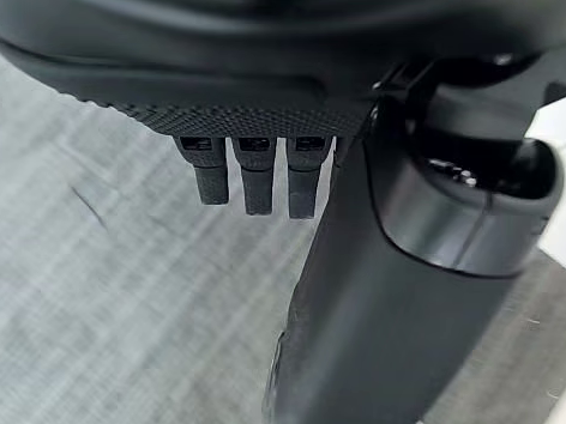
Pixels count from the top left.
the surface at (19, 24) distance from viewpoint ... 5.0 cm.
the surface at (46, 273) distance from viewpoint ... 59.8 cm.
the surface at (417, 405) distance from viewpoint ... 8.4 cm.
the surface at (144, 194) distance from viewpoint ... 62.1 cm.
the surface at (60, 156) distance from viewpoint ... 61.5 cm.
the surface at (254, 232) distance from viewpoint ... 63.0 cm.
